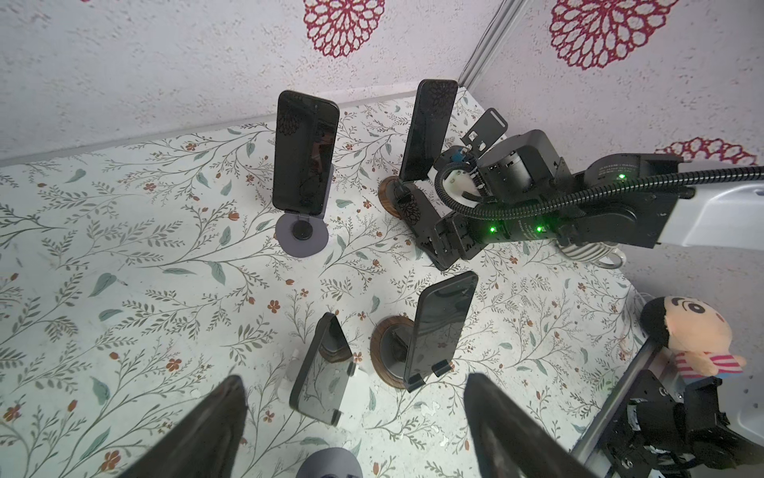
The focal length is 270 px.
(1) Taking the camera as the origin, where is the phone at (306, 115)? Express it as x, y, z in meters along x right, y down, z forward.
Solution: (-0.062, -0.132, 0.313)
